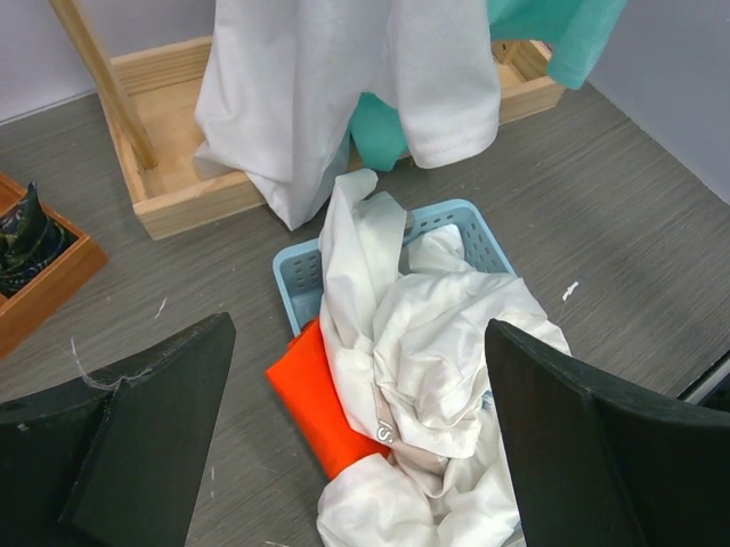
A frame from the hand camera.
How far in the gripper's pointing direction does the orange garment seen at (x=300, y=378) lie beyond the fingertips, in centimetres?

7

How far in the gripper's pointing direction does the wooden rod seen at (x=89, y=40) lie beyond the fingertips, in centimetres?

31

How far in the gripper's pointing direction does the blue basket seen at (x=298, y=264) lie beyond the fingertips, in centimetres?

19

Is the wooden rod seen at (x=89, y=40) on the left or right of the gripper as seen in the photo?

left

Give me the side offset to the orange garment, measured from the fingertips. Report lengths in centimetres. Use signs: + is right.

-5

